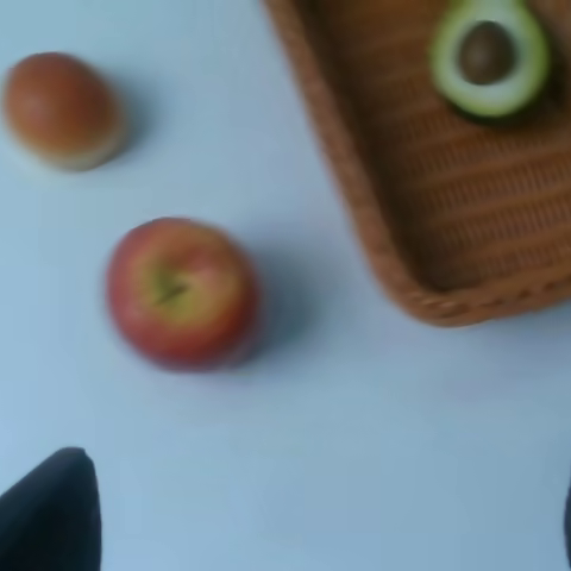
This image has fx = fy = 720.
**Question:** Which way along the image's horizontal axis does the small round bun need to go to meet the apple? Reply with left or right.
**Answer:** right

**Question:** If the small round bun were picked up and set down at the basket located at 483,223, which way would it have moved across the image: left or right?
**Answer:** right

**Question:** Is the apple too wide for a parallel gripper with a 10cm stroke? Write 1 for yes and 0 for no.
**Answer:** 0

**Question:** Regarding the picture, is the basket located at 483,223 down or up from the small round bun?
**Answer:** down

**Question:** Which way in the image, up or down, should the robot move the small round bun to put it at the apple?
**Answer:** down

